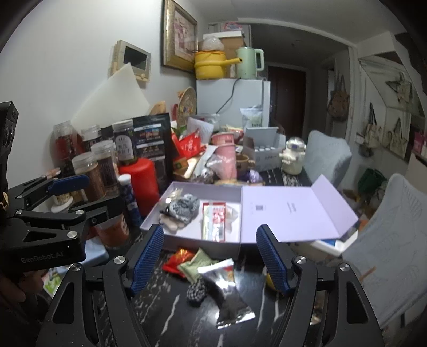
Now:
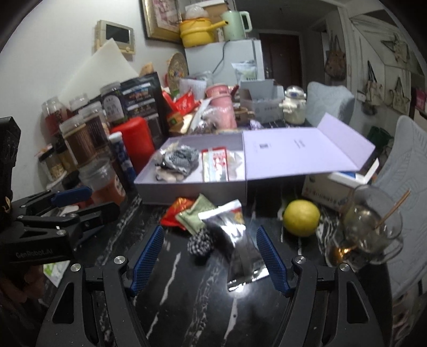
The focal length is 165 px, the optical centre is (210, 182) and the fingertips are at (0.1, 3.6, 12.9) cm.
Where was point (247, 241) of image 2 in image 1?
[235, 295]
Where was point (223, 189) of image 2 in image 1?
[219, 247]
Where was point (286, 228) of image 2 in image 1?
[267, 284]
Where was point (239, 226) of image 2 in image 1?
[230, 283]
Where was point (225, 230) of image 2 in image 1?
[219, 285]
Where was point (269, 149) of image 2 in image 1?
[264, 211]
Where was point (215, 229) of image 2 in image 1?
[210, 282]
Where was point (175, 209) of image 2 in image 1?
[177, 259]
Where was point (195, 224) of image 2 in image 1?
[193, 273]
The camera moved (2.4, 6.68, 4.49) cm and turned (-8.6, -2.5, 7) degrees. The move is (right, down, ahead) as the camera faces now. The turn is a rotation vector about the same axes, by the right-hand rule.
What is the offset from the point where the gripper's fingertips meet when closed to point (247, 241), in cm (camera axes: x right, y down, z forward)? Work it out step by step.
Match in image 1: (235, 295)
Lens distortion: too large to triangulate
Estimated depth ≈ 20.0 cm
Right of the camera ≈ 4.8 cm
Down from the camera ≈ 7.7 cm
From the fingertips = (right, down, depth) - fingertips = (4.8, 7.7, 20.0) - (0.1, 3.6, 12.9) = (4.7, 4.1, 7.1) cm
Between the fingers? no
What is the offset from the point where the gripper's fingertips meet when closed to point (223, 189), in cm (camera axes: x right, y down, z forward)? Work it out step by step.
Match in image 1: (219, 247)
Lens distortion: too large to triangulate
Estimated depth ≈ 28.6 cm
Right of the camera = (x - centre x) * depth / focal length = (223 - 210) * 28.6 / 165 = 2.3 cm
Down from the camera = (y - centre y) * depth / focal length = (189 - 182) * 28.6 / 165 = 1.2 cm
From the fingertips = (right, down, depth) - fingertips = (2.3, 1.2, 28.6) - (0.1, 3.6, 12.9) = (2.2, -2.4, 15.7) cm
Between the fingers? no
